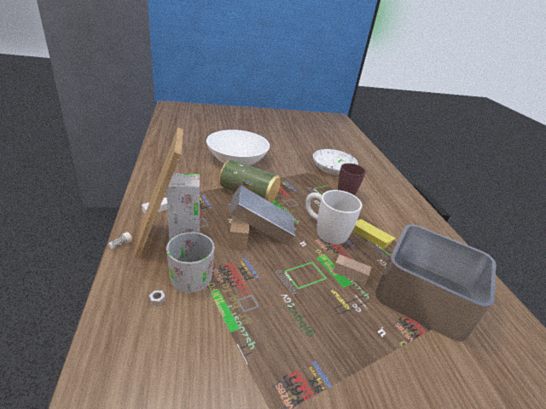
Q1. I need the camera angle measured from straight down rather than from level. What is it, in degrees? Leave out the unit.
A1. 56

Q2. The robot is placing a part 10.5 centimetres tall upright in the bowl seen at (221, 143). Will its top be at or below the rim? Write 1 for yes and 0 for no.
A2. 0

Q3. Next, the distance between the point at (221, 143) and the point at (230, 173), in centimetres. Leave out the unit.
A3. 21.5

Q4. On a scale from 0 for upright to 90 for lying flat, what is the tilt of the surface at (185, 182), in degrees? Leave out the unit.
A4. 88

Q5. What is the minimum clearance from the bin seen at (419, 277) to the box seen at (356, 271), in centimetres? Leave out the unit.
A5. 1.9

